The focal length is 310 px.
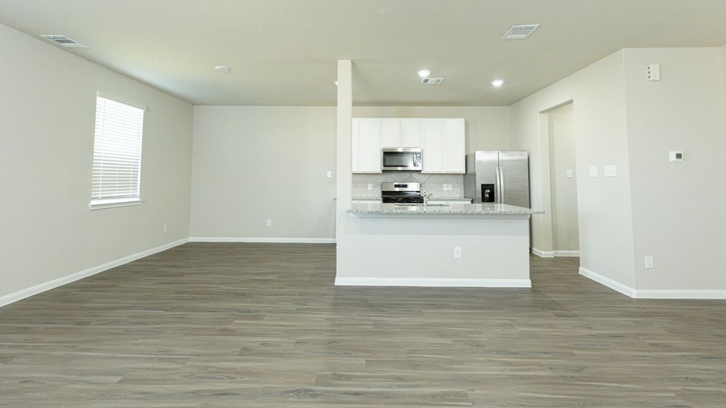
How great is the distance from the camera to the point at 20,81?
10.2ft

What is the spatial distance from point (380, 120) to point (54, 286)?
4.98m

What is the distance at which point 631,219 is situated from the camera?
3320 millimetres

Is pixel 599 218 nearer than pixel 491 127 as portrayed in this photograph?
Yes

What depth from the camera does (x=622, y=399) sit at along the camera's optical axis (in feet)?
5.39

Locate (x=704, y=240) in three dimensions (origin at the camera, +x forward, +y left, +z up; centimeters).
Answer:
(326, -356, -38)

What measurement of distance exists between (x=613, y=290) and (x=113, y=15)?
5.71m

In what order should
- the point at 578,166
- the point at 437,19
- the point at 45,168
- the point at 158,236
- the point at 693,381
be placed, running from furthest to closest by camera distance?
the point at 158,236
the point at 578,166
the point at 45,168
the point at 437,19
the point at 693,381

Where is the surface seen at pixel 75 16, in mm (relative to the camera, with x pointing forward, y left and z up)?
(2799, 2568, 1676)

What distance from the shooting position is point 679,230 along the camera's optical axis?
328 cm

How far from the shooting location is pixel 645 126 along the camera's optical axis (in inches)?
131

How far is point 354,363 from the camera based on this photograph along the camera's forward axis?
199 cm

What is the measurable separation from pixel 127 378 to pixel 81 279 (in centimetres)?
279

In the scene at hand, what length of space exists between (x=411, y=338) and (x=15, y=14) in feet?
14.3

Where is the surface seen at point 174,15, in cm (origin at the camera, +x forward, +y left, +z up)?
(278, 167, 167)

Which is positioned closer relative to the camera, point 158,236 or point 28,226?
point 28,226

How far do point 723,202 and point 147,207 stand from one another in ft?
24.4

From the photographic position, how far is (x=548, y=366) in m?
1.96

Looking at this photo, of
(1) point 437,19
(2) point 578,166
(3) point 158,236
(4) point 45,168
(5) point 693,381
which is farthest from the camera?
(3) point 158,236

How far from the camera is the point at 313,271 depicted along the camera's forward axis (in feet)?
13.8

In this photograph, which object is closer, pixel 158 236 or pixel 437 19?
pixel 437 19

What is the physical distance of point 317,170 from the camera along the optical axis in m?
6.26

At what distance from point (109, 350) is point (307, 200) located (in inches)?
170
